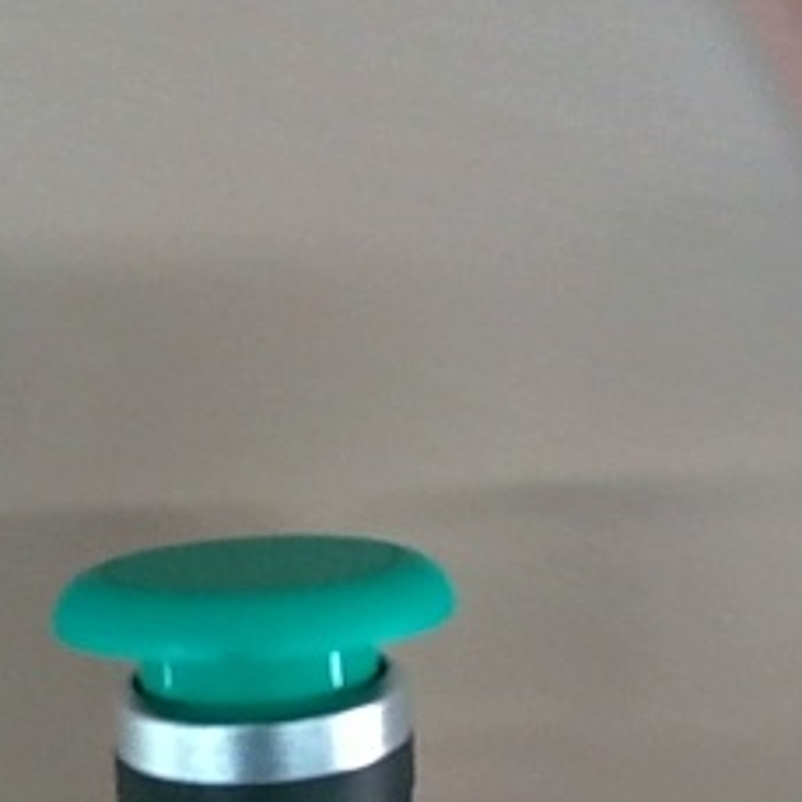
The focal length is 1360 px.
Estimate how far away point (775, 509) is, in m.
0.19
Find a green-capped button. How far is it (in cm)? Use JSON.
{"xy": [246, 625], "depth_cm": 12.0}
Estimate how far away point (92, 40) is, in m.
0.17
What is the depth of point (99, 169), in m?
0.18
